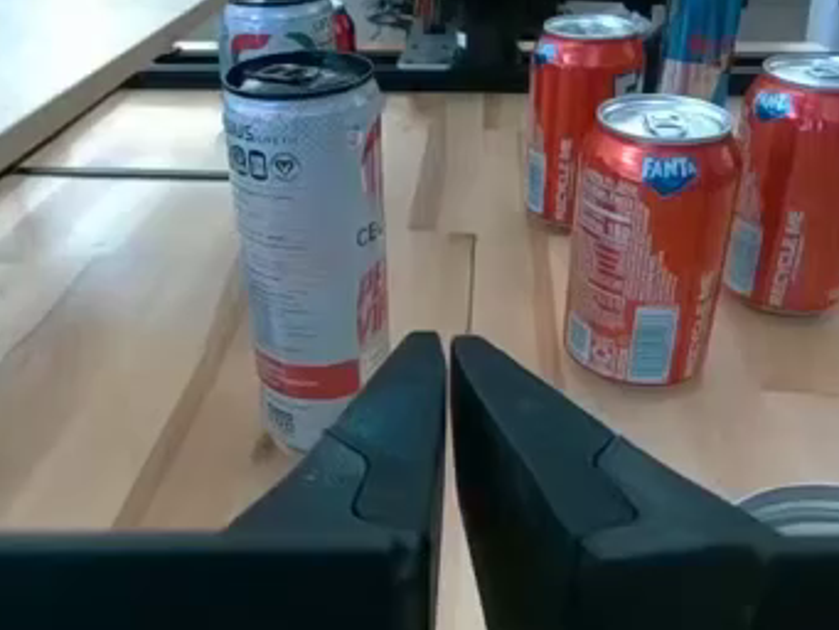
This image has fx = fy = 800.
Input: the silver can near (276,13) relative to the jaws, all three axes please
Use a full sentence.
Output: The fingertips will meet the silver can near (276,13) after a gripper-frame move of 5.9cm left, 2.1cm up and 30.9cm forward.
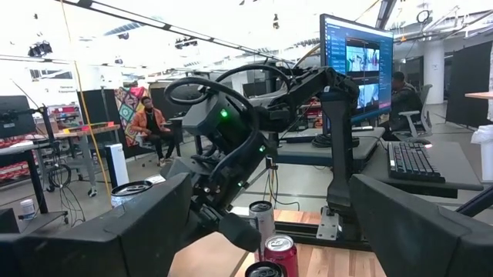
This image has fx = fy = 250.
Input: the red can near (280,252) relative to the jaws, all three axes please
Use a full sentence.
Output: The fingertips will meet the red can near (280,252) after a gripper-frame move of 4.6cm right, 29.3cm down and 26.2cm forward.
